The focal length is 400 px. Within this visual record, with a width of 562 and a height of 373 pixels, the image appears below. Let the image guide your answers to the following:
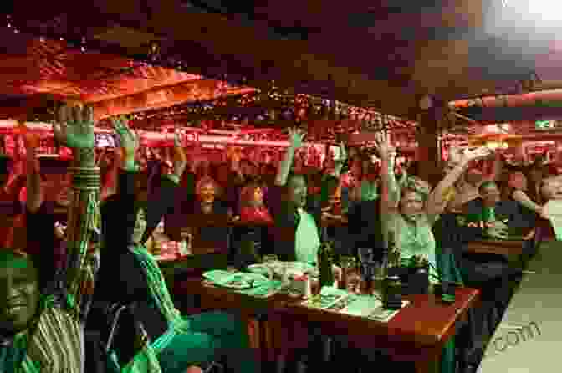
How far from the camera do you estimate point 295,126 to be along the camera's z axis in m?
9.90

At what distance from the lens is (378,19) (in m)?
2.69

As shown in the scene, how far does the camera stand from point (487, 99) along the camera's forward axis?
23.8ft

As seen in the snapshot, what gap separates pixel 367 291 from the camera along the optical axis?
238cm

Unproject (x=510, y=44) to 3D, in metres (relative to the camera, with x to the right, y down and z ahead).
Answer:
(1.91, -1.18, 3.30)

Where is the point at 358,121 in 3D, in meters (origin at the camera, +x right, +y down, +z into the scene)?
(1.94, -1.63, 9.94)

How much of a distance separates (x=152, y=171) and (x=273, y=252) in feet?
8.12

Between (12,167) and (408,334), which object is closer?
(408,334)

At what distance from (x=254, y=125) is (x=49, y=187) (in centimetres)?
572

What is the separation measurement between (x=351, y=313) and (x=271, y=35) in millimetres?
1912

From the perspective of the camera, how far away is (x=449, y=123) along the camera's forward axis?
5949mm

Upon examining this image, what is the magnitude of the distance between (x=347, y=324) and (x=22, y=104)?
6.21 meters

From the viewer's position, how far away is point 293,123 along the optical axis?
940 centimetres

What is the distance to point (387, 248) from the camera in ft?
8.17

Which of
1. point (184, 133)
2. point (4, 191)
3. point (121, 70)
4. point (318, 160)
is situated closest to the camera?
point (4, 191)

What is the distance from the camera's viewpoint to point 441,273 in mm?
2924

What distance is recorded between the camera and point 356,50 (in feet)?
10.9

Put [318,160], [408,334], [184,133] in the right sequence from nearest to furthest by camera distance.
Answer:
[408,334], [184,133], [318,160]

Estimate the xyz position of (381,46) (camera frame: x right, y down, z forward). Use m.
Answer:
(0.83, -1.16, 3.27)

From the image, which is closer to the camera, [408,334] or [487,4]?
[408,334]

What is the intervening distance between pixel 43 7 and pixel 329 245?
2147 millimetres

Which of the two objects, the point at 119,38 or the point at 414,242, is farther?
the point at 414,242

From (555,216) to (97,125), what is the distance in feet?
22.9
